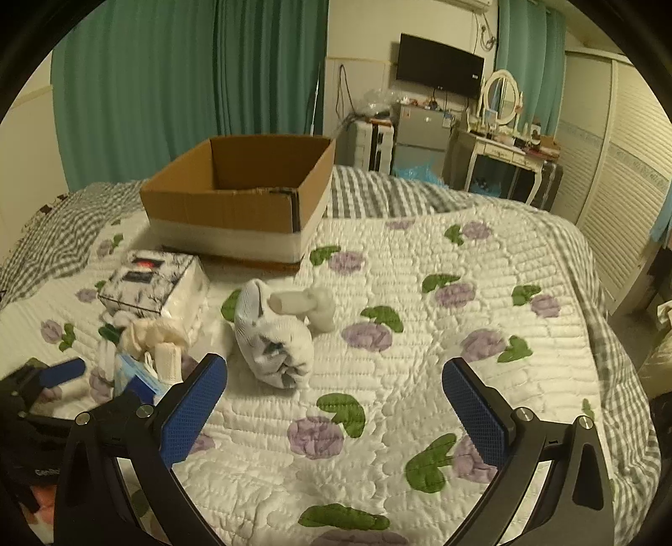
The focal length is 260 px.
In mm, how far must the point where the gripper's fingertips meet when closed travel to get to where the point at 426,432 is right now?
97

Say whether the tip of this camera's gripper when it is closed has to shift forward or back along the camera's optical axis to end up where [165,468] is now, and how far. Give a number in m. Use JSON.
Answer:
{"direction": "back", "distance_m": 0.088}

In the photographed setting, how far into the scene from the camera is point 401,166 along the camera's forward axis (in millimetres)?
1642

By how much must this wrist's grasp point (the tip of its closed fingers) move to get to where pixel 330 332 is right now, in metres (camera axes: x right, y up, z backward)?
(-0.006, -0.012, -0.118)

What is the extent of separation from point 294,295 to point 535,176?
90.02 inches

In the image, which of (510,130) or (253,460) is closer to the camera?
(253,460)

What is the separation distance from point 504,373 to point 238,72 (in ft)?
7.737

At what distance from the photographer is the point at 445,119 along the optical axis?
4.646ft

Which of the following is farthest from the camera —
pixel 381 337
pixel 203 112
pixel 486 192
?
pixel 486 192

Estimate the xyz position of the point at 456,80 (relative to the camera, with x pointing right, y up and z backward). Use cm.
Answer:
(94.7, 157.9, -140.0)

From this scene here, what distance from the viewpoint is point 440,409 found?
0.550 ft

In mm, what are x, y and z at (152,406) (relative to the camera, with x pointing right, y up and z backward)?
(-59, -40, -61)

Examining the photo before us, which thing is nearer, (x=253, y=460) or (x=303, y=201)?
(x=253, y=460)

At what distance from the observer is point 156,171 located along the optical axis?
3.696 feet

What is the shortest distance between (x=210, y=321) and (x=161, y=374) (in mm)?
90

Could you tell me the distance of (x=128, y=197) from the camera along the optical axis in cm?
45.6

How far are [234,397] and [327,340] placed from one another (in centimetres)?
10.1

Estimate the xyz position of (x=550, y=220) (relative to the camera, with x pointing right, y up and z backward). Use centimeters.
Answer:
(33.0, 9.4, -28.8)

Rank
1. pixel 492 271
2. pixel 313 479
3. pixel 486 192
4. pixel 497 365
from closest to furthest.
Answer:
pixel 313 479
pixel 497 365
pixel 492 271
pixel 486 192

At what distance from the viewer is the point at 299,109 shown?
174.5 cm

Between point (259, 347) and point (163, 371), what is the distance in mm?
95

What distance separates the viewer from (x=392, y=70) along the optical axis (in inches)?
57.20

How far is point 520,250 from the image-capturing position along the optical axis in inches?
10.70

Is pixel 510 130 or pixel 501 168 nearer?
pixel 510 130

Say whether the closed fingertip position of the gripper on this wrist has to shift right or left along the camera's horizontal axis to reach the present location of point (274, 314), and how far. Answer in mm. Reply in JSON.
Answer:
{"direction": "left", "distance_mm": 47}

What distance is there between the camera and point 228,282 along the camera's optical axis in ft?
0.943

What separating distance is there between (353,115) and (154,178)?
1883 mm
